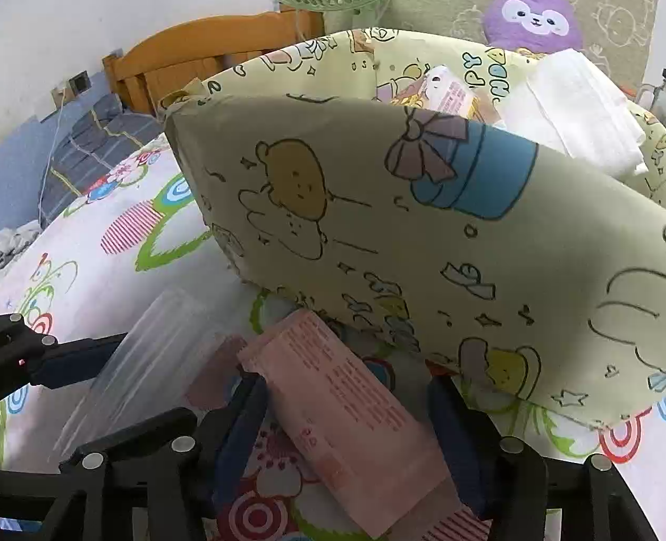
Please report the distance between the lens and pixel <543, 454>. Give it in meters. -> 0.093
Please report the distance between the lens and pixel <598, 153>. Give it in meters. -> 0.098
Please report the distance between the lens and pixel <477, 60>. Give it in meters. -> 0.148
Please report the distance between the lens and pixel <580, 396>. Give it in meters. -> 0.081
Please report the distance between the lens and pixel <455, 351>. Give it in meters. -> 0.103
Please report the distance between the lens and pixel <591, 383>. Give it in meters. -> 0.074
